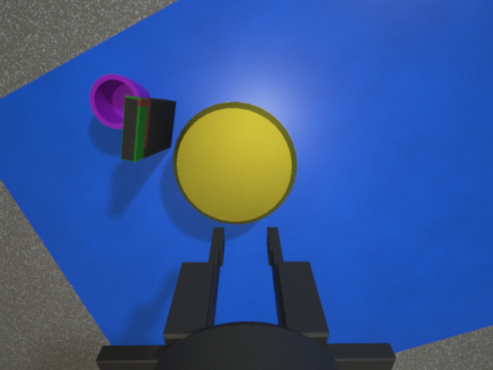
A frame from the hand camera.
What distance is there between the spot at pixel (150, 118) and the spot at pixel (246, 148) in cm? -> 6.2
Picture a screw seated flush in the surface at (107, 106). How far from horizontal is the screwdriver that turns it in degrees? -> 6
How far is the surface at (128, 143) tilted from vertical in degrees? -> 90
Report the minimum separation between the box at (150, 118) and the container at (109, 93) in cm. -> 0.7
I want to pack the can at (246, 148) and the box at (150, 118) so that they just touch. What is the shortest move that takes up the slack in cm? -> 1.1
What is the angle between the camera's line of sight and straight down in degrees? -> 16
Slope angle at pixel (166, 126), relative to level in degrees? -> 90
